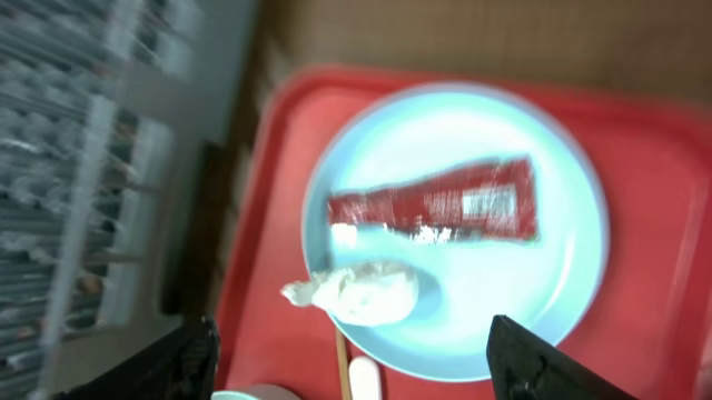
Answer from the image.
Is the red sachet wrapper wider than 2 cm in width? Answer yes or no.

Yes

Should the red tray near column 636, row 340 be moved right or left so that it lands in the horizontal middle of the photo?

Left

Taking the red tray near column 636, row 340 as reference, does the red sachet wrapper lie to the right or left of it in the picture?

Left

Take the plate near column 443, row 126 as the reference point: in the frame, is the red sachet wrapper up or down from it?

Down

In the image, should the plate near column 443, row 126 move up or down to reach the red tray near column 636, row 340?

Down

